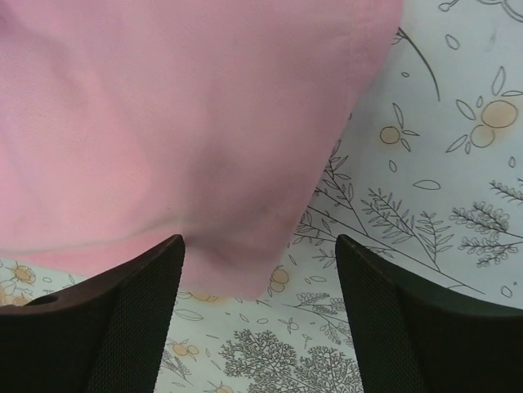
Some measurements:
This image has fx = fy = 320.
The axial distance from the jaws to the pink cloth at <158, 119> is 0.04 metres.
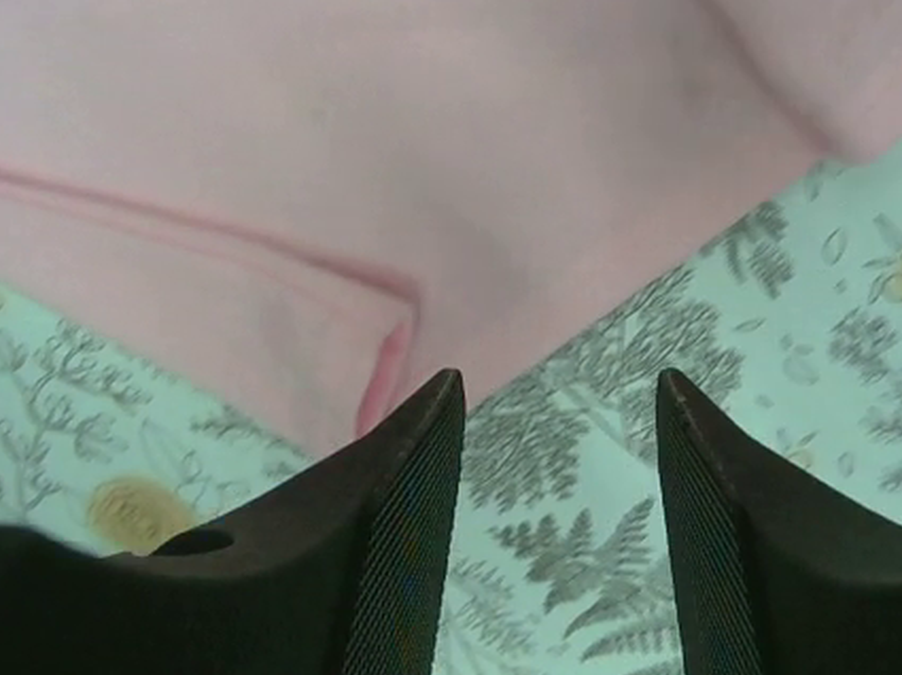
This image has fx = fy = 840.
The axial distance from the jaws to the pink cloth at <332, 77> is 0.09 metres.
